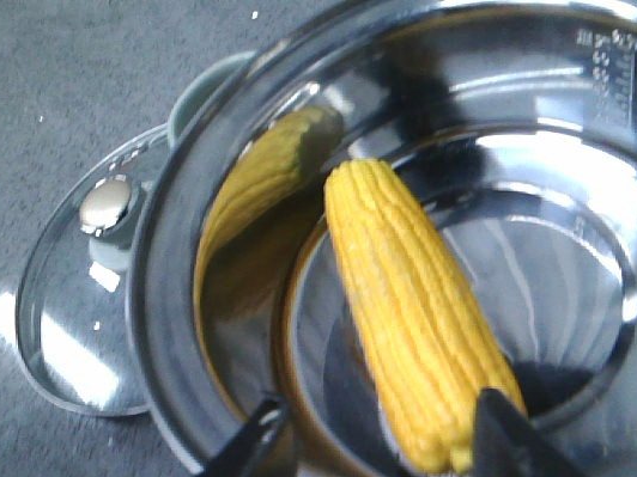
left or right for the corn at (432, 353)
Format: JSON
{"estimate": "right"}
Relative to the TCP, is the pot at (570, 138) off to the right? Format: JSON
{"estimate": true}
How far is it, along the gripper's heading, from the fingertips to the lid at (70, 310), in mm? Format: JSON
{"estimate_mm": 262}
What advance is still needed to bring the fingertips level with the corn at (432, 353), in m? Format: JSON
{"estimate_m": 0.068}
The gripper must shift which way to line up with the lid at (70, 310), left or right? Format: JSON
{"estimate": "left"}
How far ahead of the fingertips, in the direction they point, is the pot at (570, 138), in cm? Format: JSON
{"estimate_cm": 16.9}
